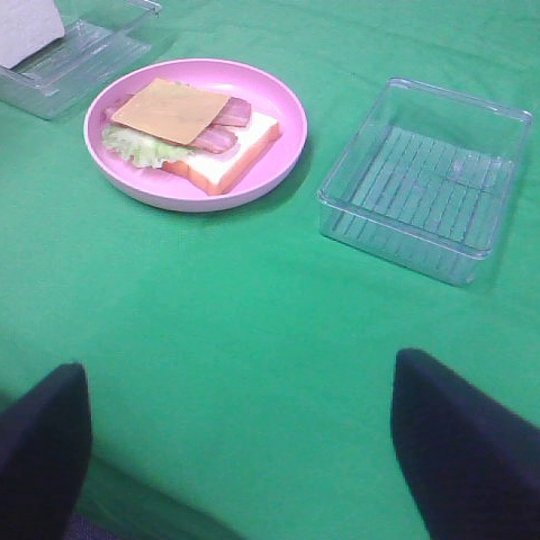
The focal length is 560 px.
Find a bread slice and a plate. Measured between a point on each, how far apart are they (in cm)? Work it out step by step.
Bread slice: at (12, 28), depth ≈ 60.6 cm
Plate: at (153, 186), depth ≈ 49.4 cm
Offset across the image ≈ 24.4 cm
Depth offset = 60.6 - 49.4 = 11.2 cm
Distance = √(offset across the image² + depth offset²) = √(24.4² + 11.2²) = 26.8 cm
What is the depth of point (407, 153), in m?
0.532
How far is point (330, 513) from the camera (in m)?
0.330
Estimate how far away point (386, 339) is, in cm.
40.5
